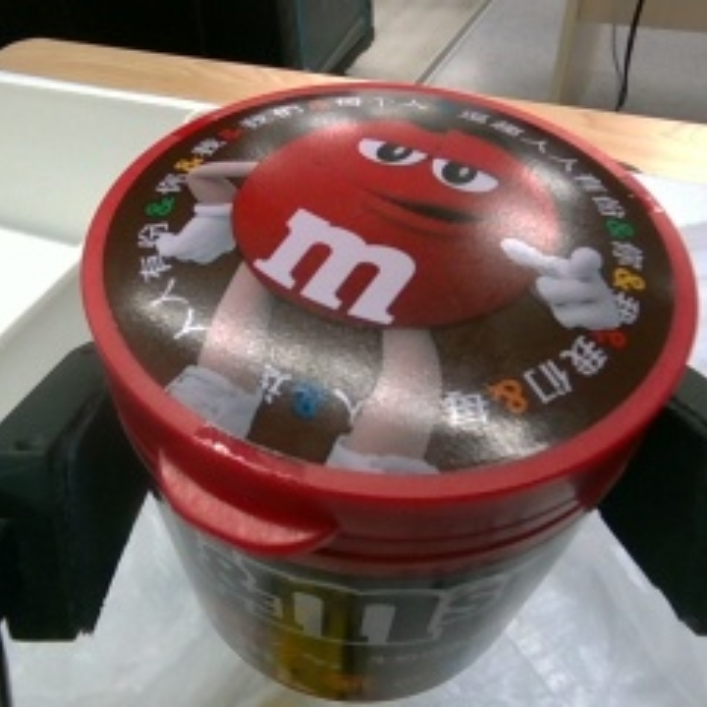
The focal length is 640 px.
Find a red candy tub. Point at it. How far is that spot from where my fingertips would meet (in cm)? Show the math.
Where the fingertips would meet: pixel (376, 390), depth: about 11.2 cm
Red candy tub: pixel (390, 287), depth: about 6.9 cm
Forward = object depth - fingertip depth = 6.9 - 11.2 = -4.3 cm
Right of the fingertips: about -0.2 cm
Down from the fingertips: about -1.4 cm
Distance = sqrt(forward^2 + right^2 + down^2) = sqrt((-4.3)^2 + (-0.2)^2 + (-1.4)^2) = 4.5 cm
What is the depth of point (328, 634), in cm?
7.3
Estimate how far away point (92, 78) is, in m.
0.525
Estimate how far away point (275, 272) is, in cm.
7.1
